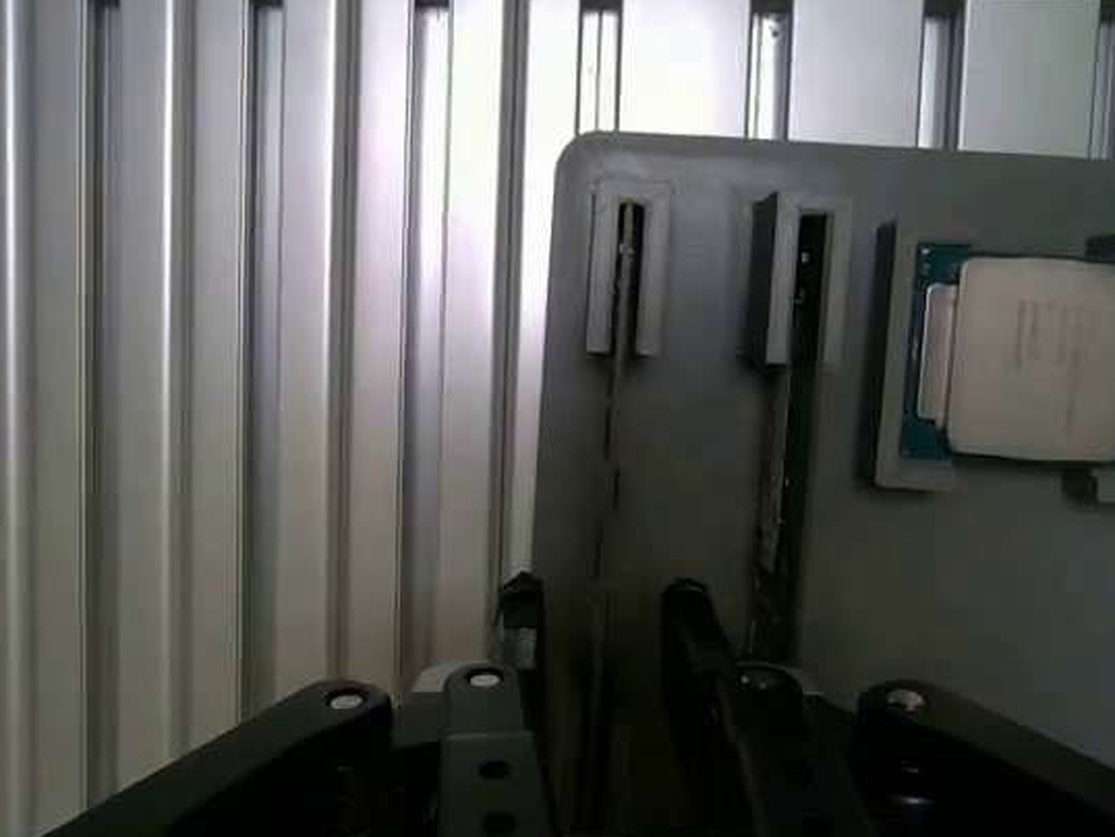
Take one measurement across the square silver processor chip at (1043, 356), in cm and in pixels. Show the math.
Real size ≈ 4.1 cm
Edges: (1034, 458), (1053, 260)
Size in pixels = √((1053 − 1034)² + (458 − 260)²) = 199 px
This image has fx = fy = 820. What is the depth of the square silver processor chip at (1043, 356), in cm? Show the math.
Depth = focal length × real size / size in pixels = 820 × 4.1 / 199 = 16.9 cm
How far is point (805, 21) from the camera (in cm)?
18.7
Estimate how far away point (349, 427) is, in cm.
19.8
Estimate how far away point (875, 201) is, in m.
0.180
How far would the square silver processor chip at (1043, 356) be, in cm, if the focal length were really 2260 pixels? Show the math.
Depth = focal length × real size / size in pixels = 2260 × 4.1 / 199 = 46.6 cm
